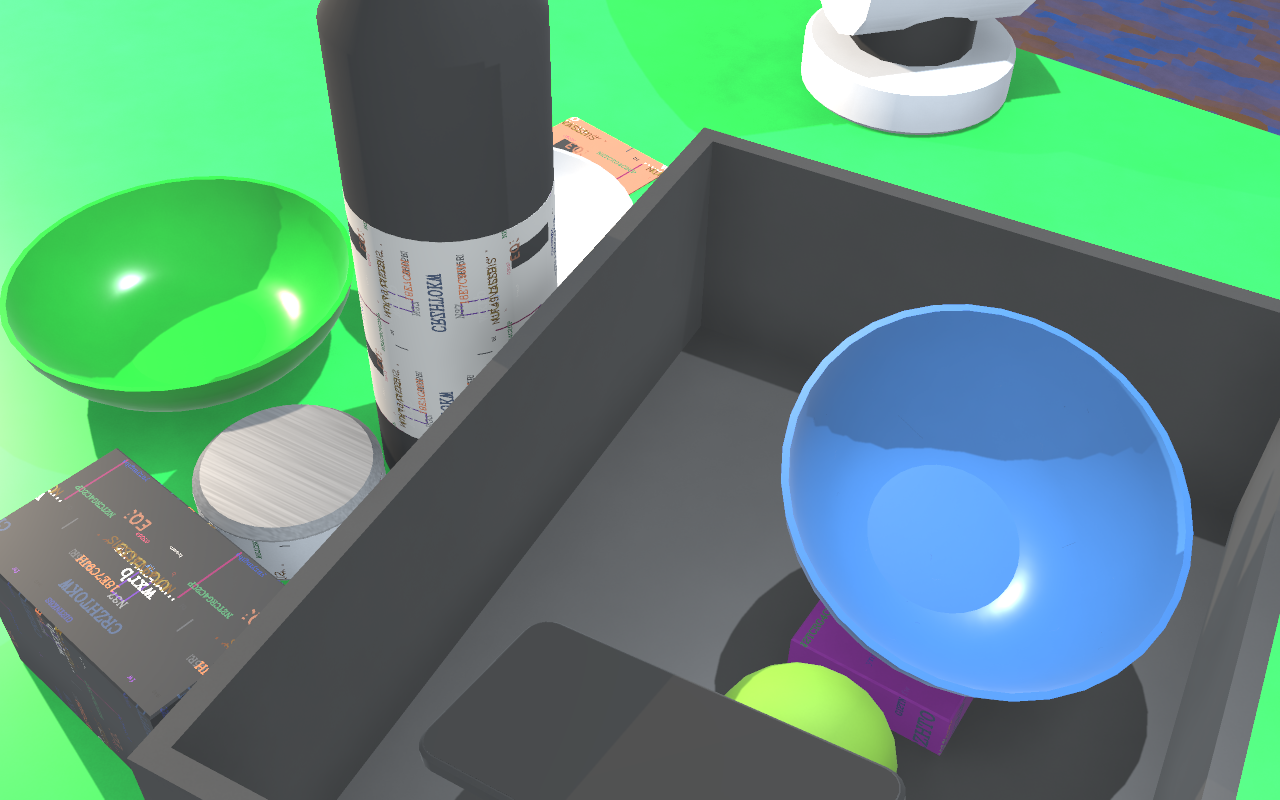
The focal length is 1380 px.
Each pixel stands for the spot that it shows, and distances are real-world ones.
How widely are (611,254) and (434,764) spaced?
0.23 m

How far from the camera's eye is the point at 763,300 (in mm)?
716

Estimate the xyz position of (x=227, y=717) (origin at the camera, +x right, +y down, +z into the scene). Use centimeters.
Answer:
(-13.2, 10.2, 44.5)

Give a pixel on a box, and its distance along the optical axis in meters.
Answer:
(122, 596), 0.515 meters

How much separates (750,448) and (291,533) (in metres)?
0.22

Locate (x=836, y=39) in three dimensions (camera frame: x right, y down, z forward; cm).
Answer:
(12.9, -23.8, 91.2)

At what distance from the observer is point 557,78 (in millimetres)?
937

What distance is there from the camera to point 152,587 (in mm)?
518

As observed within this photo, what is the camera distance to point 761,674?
50.4 cm

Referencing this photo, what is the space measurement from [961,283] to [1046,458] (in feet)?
0.33

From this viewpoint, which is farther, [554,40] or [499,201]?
[554,40]

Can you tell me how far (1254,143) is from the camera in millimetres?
895

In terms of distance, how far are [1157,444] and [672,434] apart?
23.2 centimetres

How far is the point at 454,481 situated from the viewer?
0.54 metres

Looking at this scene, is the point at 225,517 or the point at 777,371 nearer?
the point at 225,517

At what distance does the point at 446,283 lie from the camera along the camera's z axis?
563 millimetres

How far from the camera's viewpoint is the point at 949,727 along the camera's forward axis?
0.55m

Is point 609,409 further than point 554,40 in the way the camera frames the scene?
No
